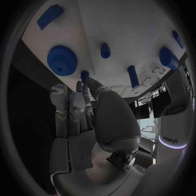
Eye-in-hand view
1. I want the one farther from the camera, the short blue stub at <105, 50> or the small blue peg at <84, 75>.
small blue peg
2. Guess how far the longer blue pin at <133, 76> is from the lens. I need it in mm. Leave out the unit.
89
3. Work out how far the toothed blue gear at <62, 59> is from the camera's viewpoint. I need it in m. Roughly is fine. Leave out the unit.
0.07
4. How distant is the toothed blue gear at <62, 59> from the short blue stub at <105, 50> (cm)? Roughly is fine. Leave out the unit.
7
